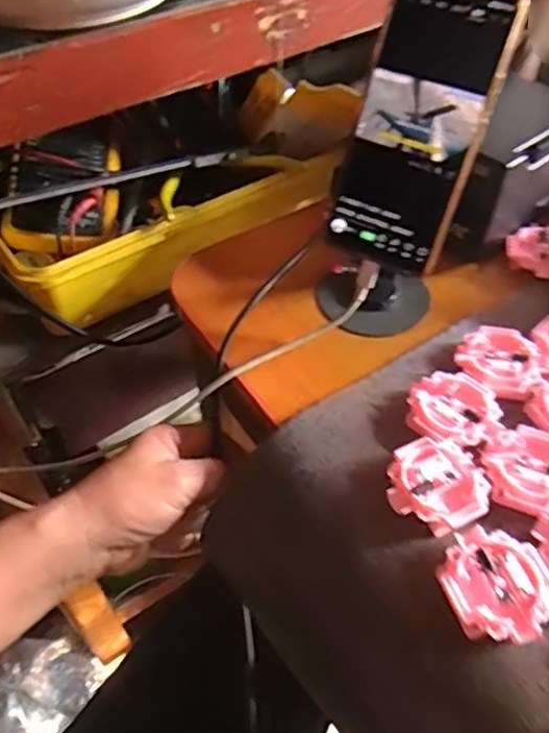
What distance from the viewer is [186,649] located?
19.77 inches

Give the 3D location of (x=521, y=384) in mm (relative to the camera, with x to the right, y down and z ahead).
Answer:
(154, 11, 407)

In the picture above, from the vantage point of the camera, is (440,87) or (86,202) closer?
(440,87)

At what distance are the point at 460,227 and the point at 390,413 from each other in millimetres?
177

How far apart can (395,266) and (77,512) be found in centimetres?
24.8

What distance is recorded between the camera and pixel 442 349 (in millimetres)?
441

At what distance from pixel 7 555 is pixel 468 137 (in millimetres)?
357

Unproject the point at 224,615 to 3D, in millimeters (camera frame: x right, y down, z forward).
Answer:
(-39, 193, 507)

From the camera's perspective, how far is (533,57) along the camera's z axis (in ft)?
1.972

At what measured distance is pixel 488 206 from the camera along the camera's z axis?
1.536 feet

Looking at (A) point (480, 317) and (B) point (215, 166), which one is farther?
(B) point (215, 166)

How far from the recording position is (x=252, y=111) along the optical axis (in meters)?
0.567

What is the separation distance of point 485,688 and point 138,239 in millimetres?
381

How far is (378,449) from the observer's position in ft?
1.251

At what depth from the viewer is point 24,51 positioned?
1.175ft

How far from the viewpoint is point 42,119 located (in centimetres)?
37.6

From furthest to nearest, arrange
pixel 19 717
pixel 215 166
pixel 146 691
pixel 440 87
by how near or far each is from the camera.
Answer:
pixel 19 717
pixel 215 166
pixel 146 691
pixel 440 87

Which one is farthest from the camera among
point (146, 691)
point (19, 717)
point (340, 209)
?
point (19, 717)

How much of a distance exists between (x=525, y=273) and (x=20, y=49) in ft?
1.225

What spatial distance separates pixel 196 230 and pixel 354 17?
0.651ft

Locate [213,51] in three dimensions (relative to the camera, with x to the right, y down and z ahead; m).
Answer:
(-0.040, -0.203, 0.419)

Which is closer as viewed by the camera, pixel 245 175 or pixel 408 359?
pixel 408 359

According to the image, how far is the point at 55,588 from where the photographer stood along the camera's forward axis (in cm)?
38.6
